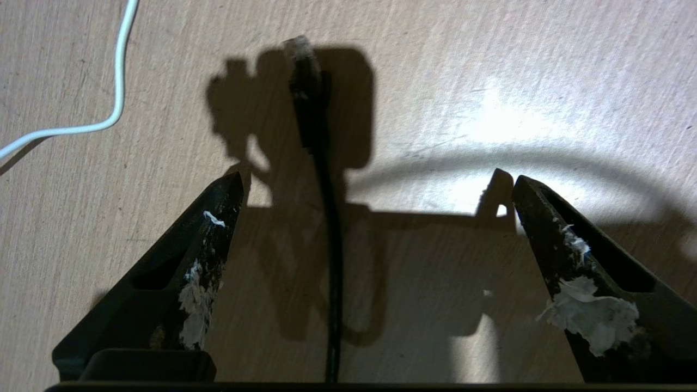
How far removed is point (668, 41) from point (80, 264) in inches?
10.56

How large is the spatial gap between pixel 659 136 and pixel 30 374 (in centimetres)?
31.9

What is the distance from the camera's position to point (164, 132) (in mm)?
158

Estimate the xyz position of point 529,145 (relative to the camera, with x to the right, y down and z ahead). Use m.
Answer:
(0.071, -0.022, 0.137)

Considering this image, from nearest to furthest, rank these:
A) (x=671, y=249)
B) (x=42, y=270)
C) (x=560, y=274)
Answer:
(x=560, y=274)
(x=671, y=249)
(x=42, y=270)

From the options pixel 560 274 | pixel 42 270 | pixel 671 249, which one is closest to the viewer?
pixel 560 274

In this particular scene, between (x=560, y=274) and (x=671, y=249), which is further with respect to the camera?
(x=671, y=249)

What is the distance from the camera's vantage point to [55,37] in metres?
0.157

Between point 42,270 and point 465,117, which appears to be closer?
point 465,117

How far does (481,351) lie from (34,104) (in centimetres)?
23.4

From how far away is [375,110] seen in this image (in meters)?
0.144

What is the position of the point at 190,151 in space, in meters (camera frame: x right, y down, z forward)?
(-0.071, -0.023, 0.158)

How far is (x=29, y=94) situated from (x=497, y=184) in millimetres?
214

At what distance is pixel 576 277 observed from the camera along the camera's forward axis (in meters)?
0.091

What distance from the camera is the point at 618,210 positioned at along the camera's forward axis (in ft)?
0.449

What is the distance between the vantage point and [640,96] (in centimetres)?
12.8

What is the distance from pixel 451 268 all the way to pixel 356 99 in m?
0.081

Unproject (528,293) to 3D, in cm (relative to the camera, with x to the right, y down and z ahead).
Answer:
(7.6, 3.9, 14.8)

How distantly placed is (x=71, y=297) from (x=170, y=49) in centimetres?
13.6

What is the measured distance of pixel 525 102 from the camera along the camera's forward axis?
13.5 centimetres

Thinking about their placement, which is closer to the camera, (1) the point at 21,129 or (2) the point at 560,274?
(2) the point at 560,274

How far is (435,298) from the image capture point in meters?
0.154

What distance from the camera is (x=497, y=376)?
0.512 feet
